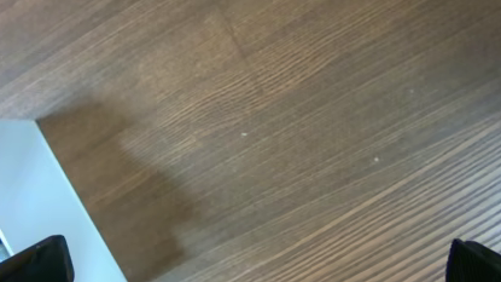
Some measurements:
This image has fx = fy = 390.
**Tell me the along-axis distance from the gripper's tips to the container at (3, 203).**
159mm

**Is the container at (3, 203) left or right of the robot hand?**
left

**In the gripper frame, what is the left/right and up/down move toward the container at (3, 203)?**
left: 197mm, then down: 109mm

